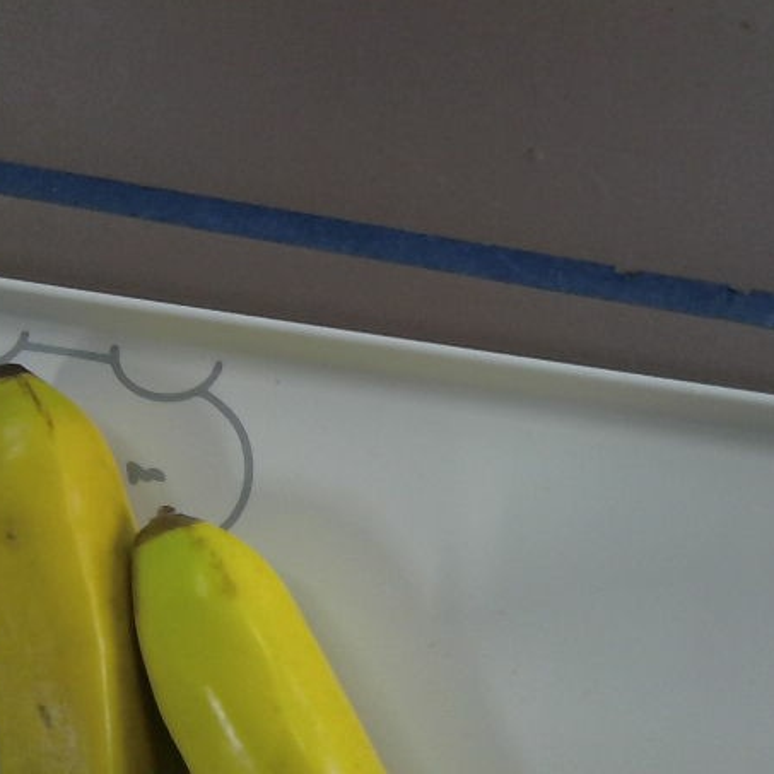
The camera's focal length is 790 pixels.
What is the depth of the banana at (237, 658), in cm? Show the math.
Physical size ≈ 3.6 cm
Edge pixels: (157, 701), (307, 622)
Size in pixels = sqrt((307 - 157)^2 + (701 - 622)^2) = 170 px
Depth = focal length * physical size / size in pixels = 790 * 3.6 / 170 = 16.7 cm
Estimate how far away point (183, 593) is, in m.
0.175
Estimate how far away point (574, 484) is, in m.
0.206
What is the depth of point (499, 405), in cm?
21.0
